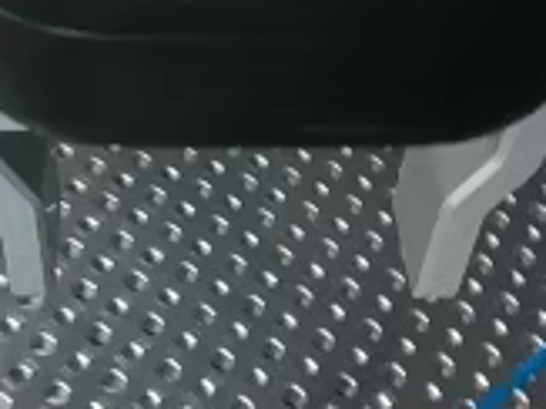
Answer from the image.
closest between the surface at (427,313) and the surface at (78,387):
the surface at (78,387)
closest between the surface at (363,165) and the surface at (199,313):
the surface at (199,313)
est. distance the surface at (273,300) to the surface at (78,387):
83 mm
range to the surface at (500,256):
425 mm
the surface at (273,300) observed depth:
382 mm
